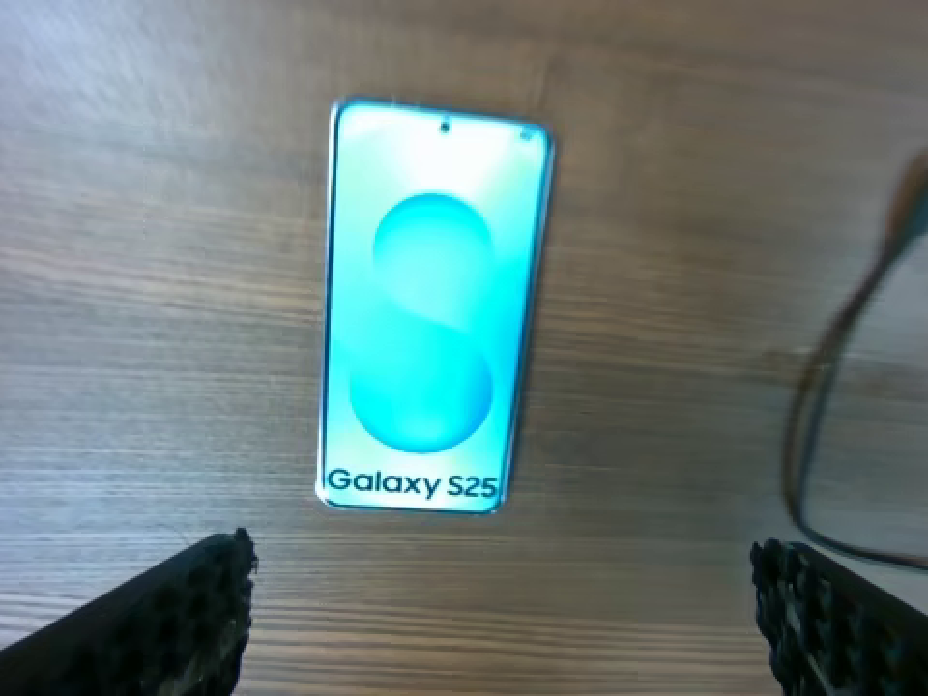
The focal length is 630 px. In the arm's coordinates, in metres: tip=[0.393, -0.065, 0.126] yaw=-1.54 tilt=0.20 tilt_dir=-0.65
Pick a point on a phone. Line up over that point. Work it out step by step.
Phone: pixel (434, 310)
Spot straight below the gripper: (466, 334)
Offset right in the picture ~ -0.011 m
Offset up in the picture ~ 0.009 m
Picture right, in the arm's axes = (cos(yaw), sin(yaw)) = (cos(-1.54), sin(-1.54)) = (0.031, -1.000)
Picture up, in the arm's axes = (-sin(yaw), cos(yaw)) = (1.000, 0.031)
Move = offset right * picture right + offset up * picture up = -0.011 * (0.031, -1.000) + 0.009 * (1.000, 0.031) = (0.009, 0.011) m
Goal = tip + move = (0.393, -0.065) + (0.009, 0.011) = (0.402, -0.054) m
Distance to move = sqrt(0.009**2 + 0.011**2) = 0.014 m
Lined up before the move (within 0.02 m)? 0.014 < 0.02, so yes
